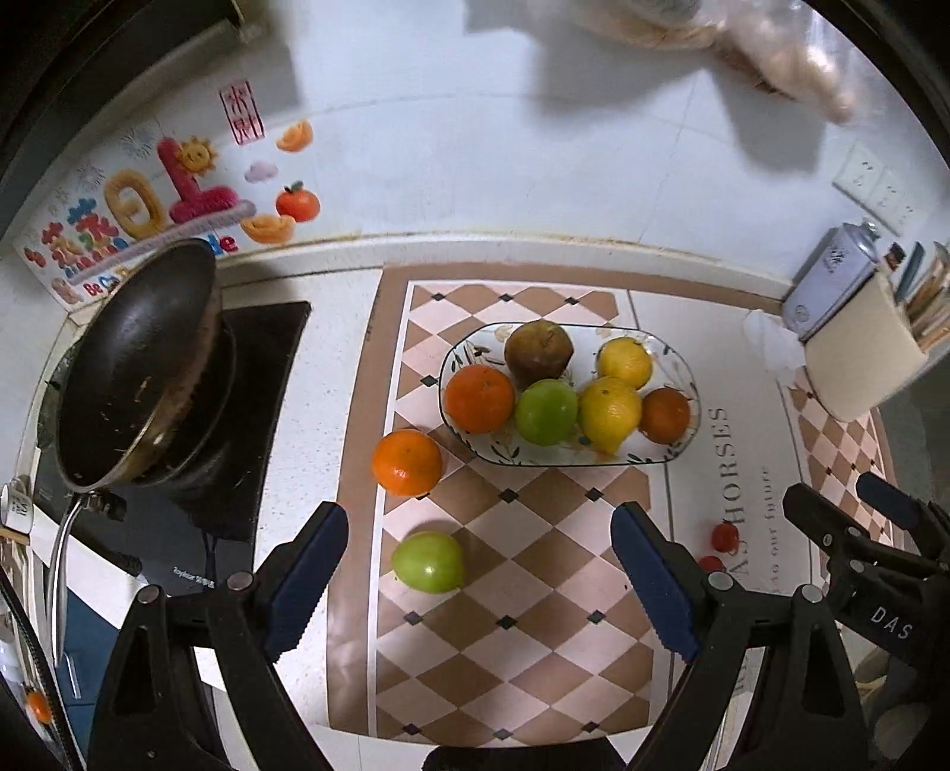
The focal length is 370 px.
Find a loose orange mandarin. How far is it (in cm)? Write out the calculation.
Pixel: (407, 461)
Endpoints: (380, 439), (433, 488)
Size in pixels = sqrt((433 - 380)^2 + (488 - 439)^2) = 72 px
Actual size: about 6.2 cm
Depth = focal length * actual size / size in pixels = 370 * 6.2 / 72 = 31.9 cm
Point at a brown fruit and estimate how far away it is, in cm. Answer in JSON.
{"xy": [539, 354], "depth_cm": 32.8}
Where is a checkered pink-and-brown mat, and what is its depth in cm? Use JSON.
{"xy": [535, 593], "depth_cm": 29.2}
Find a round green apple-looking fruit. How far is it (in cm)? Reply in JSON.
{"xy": [428, 562], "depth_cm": 26.3}
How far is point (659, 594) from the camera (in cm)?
7.4
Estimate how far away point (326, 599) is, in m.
0.29
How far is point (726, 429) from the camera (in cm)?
35.8
